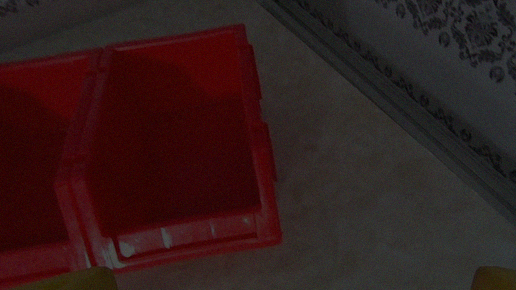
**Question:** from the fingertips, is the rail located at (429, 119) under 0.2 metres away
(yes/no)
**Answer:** no

